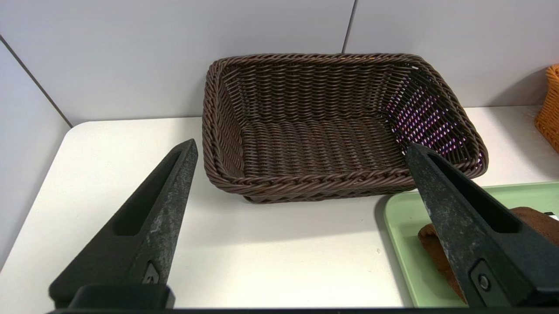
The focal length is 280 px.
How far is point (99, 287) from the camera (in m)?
0.060
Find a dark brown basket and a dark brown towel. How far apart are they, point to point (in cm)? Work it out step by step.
Dark brown basket: pixel (315, 118), depth ≈ 43.0 cm
Dark brown towel: pixel (538, 220), depth ≈ 28.5 cm
Difference across the image ≈ 24.4 cm
Depth difference = 43.0 - 28.5 = 14.5 cm
Total distance = sqrt(difference across the image^2 + depth difference^2) = sqrt(24.4^2 + 14.5^2) = 28.4 cm
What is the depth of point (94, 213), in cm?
33.6
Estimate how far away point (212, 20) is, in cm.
32.5
